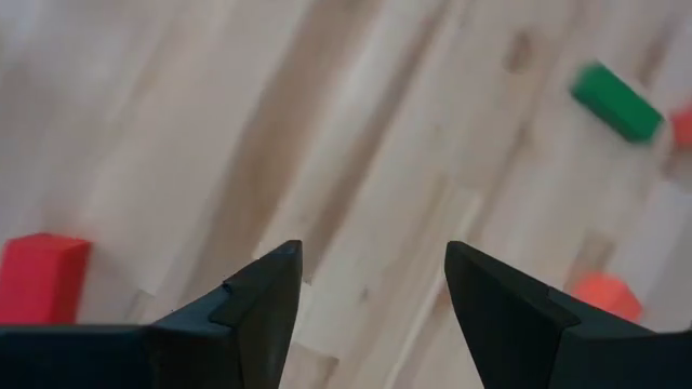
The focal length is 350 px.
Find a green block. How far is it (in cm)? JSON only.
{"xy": [616, 102], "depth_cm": 26.1}
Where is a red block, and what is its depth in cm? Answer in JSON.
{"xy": [39, 278], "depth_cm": 18.0}
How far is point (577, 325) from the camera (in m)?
0.060
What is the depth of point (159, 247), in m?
0.216
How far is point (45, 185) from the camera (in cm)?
20.4
